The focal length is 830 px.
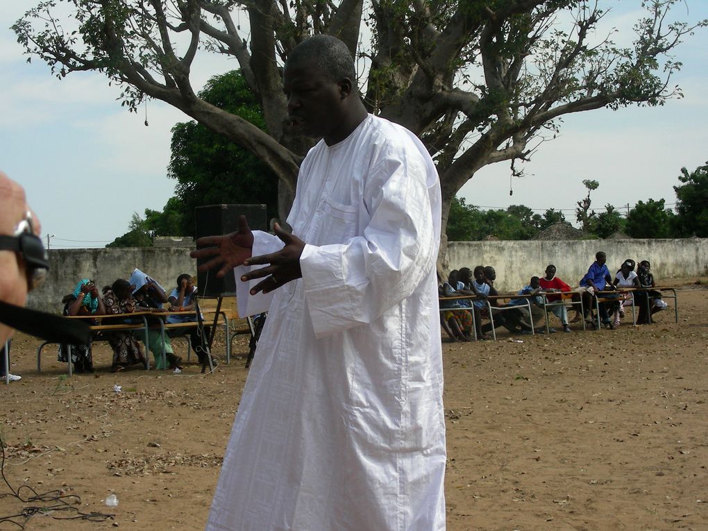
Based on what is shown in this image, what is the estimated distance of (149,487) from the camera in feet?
16.6

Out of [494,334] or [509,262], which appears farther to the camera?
[509,262]

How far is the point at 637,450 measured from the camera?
5680 mm

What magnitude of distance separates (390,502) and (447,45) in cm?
1192

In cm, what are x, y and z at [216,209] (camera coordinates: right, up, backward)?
(-179, 73, -1076)

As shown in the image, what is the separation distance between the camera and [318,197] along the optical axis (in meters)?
2.97

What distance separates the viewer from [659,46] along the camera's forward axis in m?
14.2

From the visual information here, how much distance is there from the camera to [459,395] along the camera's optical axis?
329 inches

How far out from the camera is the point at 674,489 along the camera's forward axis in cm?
471

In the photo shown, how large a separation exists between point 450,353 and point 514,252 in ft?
40.3

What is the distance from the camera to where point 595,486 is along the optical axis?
16.0 feet

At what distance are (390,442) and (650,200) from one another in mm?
42186

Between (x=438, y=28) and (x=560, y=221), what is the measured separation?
36.9m

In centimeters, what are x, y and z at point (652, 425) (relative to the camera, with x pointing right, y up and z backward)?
(232, -125, -643)

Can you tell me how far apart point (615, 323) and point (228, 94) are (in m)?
15.2

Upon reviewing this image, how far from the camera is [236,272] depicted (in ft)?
10.4

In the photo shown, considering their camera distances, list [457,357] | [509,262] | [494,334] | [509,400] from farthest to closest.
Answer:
[509,262] > [494,334] > [457,357] > [509,400]

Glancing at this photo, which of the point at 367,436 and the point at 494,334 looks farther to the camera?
the point at 494,334

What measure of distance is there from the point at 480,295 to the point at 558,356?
2222mm

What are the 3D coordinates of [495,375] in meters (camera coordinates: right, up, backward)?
(1.65, -1.29, -9.62)

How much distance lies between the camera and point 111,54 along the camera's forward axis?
484 inches

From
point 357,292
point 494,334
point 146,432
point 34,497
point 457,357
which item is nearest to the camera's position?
point 357,292

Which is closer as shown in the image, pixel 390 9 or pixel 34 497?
pixel 34 497
